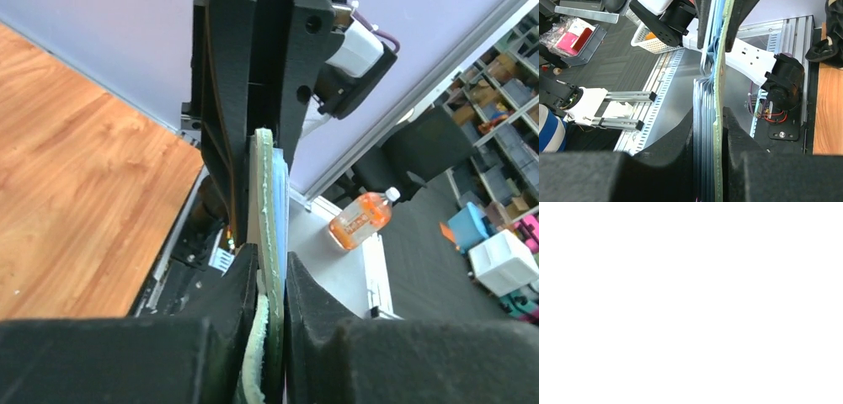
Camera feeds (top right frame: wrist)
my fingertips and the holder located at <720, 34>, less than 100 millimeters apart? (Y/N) Y
